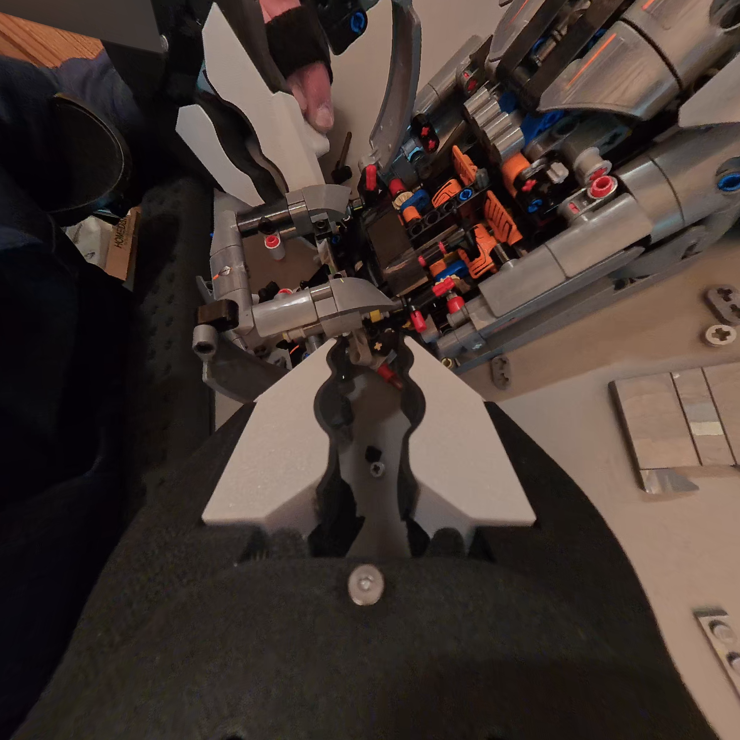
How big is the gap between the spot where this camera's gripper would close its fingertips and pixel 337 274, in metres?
0.038

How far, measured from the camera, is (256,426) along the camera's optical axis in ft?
0.276

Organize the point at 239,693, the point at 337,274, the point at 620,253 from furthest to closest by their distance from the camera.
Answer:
the point at 337,274, the point at 620,253, the point at 239,693

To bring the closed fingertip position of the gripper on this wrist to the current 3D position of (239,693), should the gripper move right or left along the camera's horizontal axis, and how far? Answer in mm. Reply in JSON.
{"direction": "left", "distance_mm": 17}

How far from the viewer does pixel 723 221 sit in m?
0.096

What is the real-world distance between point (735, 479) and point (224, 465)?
159 millimetres

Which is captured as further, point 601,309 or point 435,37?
point 435,37

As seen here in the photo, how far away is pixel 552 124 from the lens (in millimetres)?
102

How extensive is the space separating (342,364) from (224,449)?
62 millimetres

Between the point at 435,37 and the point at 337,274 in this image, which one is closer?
the point at 337,274

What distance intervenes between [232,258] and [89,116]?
0.820 ft

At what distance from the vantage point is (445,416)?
0.089 m

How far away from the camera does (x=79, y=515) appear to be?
0.216 metres

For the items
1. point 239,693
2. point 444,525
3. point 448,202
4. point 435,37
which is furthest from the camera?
point 435,37

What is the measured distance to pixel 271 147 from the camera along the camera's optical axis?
158 millimetres

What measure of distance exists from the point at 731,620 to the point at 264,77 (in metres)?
0.270

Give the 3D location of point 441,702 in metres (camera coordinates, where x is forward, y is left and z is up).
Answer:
(0.039, -0.009, -0.041)

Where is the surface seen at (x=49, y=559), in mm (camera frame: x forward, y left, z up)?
(197, 204, -120)

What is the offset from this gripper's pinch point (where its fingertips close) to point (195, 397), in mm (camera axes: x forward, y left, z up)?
(85, 134, -36)

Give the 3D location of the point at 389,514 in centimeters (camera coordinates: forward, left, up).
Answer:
(15.7, -1.0, -7.3)

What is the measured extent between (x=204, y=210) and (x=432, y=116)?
10.05 inches

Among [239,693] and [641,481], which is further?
[641,481]

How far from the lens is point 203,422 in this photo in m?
0.233

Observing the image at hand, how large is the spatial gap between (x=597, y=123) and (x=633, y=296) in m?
0.067

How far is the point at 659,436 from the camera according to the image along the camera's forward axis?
10.9 cm

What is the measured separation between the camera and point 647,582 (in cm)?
10.8

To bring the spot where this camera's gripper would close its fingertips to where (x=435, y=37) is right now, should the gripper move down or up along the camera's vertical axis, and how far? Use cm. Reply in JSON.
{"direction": "up", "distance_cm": 21.3}
